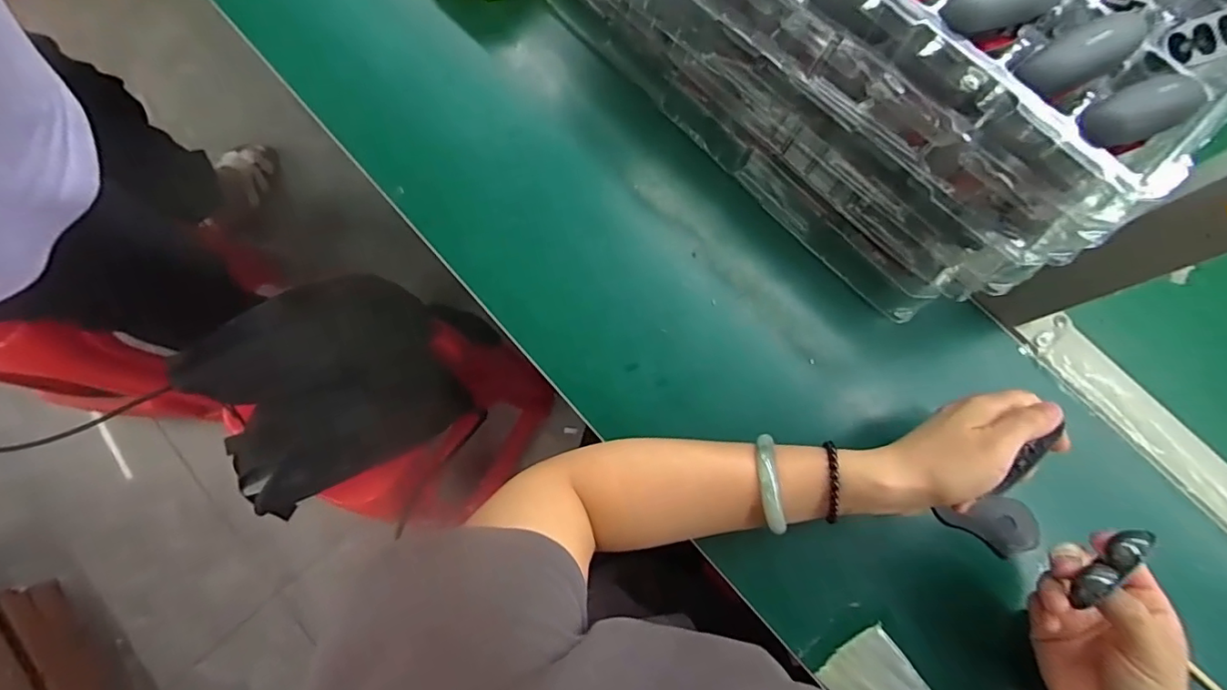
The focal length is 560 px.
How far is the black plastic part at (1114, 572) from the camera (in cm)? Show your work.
Edges: (1071, 605), (1147, 530)
True size ≈ 6.2 cm
Size in pixels = √((1147 - 1071)² + (605 - 530)²) = 107 px
Depth = focal length × true size / size in pixels = 560 × 6.2 / 107 = 32.4 cm
